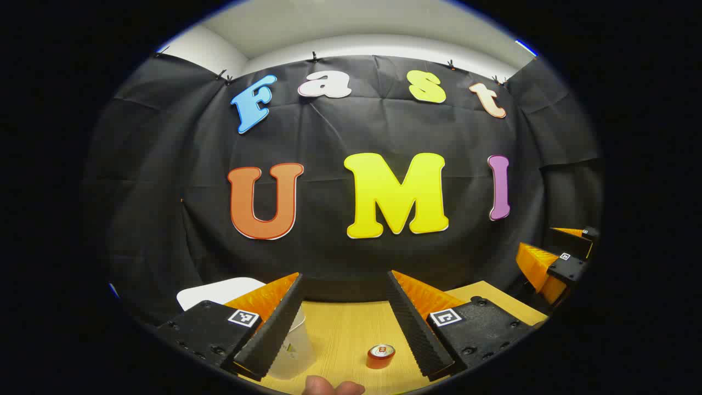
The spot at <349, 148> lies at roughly 56 cm from the camera.
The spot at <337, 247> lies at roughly 54 cm from the camera.
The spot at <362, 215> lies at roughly 54 cm from the camera.
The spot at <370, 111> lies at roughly 57 cm from the camera.
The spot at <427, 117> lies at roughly 57 cm from the camera.
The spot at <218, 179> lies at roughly 55 cm from the camera.
